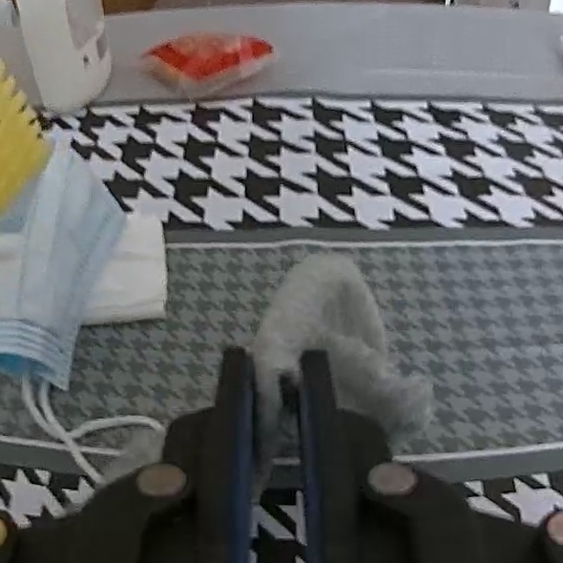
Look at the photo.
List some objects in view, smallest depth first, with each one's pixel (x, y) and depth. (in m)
gray cloth: [324, 302], 0.134 m
red snack packet: [198, 64], 0.357 m

